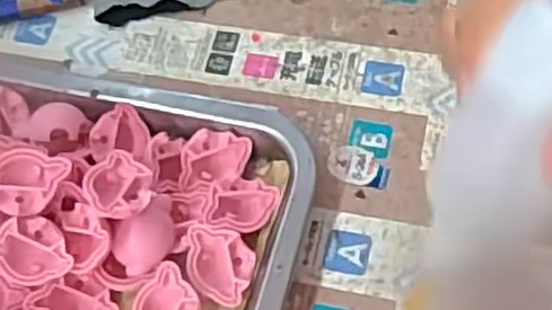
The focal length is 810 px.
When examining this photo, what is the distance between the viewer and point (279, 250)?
34.7 centimetres

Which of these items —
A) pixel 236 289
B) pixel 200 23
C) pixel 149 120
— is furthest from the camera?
pixel 200 23

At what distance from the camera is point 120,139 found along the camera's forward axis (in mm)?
389

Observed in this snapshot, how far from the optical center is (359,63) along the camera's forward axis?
16.33 inches

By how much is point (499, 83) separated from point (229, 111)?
21.1 centimetres

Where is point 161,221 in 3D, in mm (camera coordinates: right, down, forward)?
(-50, 29, 352)

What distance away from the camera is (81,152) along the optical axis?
1.255 feet

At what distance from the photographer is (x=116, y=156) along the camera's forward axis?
35.4 cm

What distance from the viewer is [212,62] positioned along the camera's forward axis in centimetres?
42.3

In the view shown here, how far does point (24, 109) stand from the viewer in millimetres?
398

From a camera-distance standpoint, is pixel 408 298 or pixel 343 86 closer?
pixel 408 298

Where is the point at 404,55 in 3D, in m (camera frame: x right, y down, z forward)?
(0.066, -0.051, 0.415)

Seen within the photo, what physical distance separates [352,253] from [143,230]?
0.09 metres

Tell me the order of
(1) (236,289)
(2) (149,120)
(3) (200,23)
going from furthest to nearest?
1. (3) (200,23)
2. (2) (149,120)
3. (1) (236,289)

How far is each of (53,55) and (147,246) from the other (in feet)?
0.46

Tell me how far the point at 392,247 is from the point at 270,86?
4.18 inches

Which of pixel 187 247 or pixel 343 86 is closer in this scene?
pixel 187 247

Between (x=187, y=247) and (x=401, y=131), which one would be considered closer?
(x=187, y=247)

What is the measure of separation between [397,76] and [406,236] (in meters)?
0.09

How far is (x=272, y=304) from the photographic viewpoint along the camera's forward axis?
33.9cm

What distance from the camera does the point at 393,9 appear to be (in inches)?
16.91

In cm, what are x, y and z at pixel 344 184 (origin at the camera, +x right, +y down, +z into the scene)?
(3.2, 1.4, 38.2)

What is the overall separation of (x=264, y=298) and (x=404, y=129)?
11.3cm
